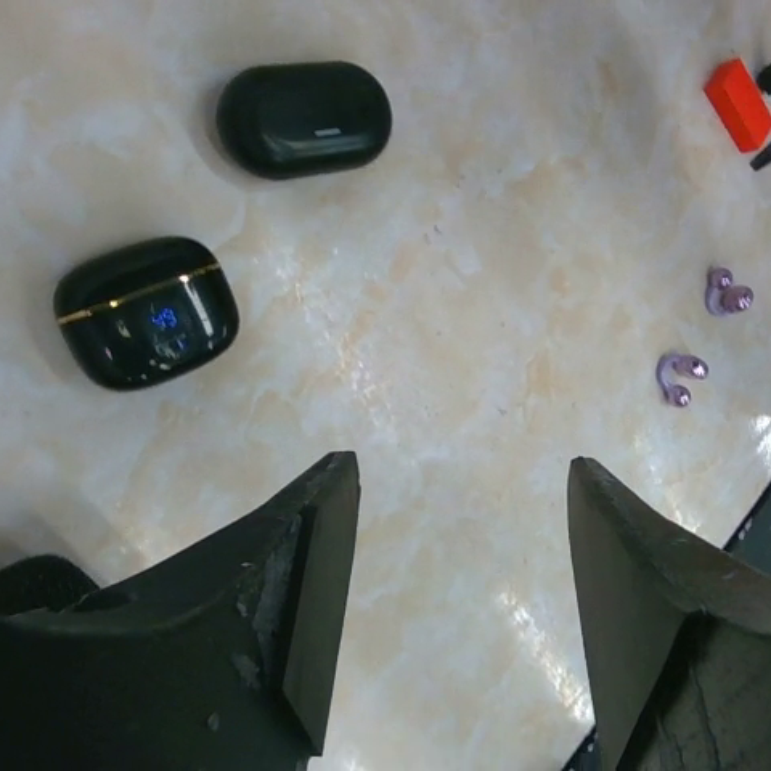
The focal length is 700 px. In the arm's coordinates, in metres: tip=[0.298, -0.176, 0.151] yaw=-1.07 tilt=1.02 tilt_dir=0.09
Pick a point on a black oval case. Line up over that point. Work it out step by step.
Black oval case: pixel (302, 116)
Where the gripper would land: (263, 444)
Gap right in the image ~ 0.003 m
Gap up in the image ~ 0.116 m
Image right, in the arm's axes = (cos(yaw), sin(yaw)) = (cos(-1.07), sin(-1.07)) = (0.480, -0.877)
Image up, in the arm's axes = (-sin(yaw), cos(yaw)) = (0.877, 0.480)
Move = gap right * image right + gap up * image up = 0.003 * (0.480, -0.877) + 0.116 * (0.877, 0.480) = (0.103, 0.053) m
Target = tip + move = (0.298, -0.176) + (0.103, 0.053) = (0.401, -0.123) m
Length of the move = sqrt(0.103**2 + 0.053**2) = 0.116 m
Lined up before the move (within 0.02 m)? 0.116 >= 0.02, so no
